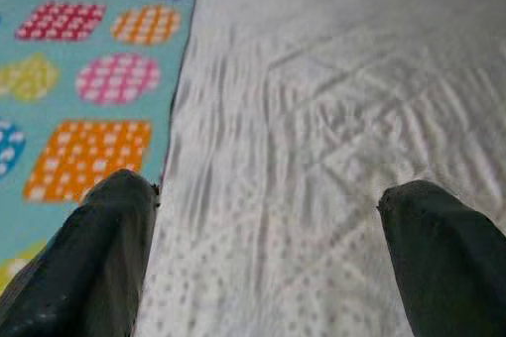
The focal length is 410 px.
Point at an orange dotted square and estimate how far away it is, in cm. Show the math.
Location: (83, 152)
Edges: (37, 161), (141, 161)
Size in the image = 141 - 37 = 104 px
Actual size: about 12.8 cm
Distance from the camera = focal length * actual size / size in the image = 410 * 12.8 / 104 = 50.5 cm
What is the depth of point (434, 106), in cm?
57.3
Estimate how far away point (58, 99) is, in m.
0.575
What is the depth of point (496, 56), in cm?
66.4
